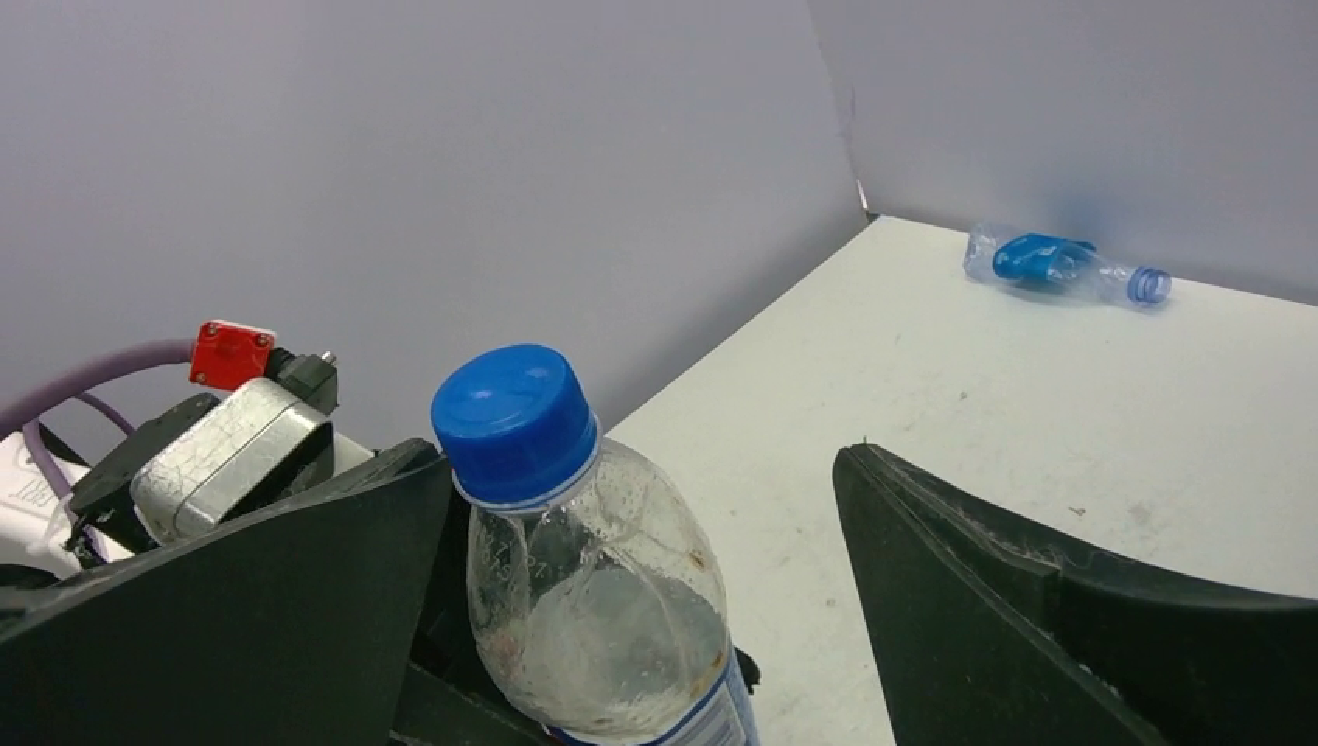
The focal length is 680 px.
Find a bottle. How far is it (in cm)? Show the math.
Pixel: (597, 599)
Opposite edges: (468, 583), (700, 530)
Size in the image = √((700 - 468)² + (583 - 530)²) = 238 px
Actual size ≈ 5.4 cm
Depth = focal length × actual size / size in the image = 680 × 5.4 / 238 = 15.4 cm
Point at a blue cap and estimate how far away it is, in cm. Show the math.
Pixel: (510, 411)
Opposite edges: (483, 354), (546, 494)
Size in the image = √((546 - 483)² + (494 - 354)²) = 154 px
Actual size ≈ 3.0 cm
Depth = focal length × actual size / size in the image = 680 × 3.0 / 154 = 13.2 cm
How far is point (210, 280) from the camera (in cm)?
59.3
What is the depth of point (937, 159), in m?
0.792
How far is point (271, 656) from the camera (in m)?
0.081
